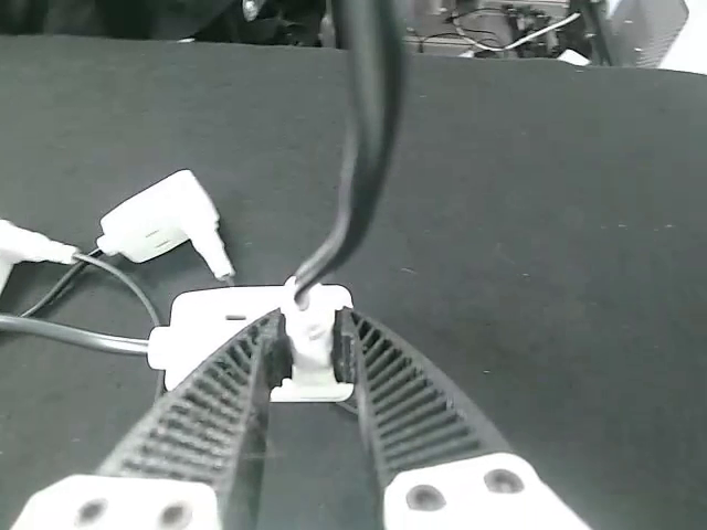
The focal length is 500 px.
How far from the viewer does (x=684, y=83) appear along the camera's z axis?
0.32 metres

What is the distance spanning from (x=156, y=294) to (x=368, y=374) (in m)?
0.18

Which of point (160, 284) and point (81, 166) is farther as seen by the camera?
point (81, 166)

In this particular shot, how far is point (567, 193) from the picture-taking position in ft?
0.91

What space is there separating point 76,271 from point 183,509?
0.720ft

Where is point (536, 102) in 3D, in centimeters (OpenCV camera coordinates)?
(11.8, -9.7, 31.3)

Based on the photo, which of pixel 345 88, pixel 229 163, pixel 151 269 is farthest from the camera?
pixel 345 88

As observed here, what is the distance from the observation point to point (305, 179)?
0.948ft

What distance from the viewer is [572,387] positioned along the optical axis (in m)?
0.22

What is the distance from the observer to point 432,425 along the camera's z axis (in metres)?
0.09

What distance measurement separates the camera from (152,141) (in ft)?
1.01

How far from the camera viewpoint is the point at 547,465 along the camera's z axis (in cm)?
20.6

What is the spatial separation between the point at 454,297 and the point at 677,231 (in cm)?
12.3

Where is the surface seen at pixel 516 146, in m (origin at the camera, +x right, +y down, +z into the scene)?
(0.099, -0.065, 0.295)

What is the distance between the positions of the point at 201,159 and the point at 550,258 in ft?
0.67

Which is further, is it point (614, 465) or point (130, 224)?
point (130, 224)

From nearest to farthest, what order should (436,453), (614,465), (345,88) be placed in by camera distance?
(436,453), (614,465), (345,88)

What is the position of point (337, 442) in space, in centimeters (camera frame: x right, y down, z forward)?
(-0.4, 7.9, 21.5)

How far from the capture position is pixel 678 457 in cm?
20.5

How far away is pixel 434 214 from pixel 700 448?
0.16 m

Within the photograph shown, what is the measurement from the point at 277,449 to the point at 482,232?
0.15 metres

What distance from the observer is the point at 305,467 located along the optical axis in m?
0.21

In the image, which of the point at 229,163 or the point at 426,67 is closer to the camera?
the point at 229,163
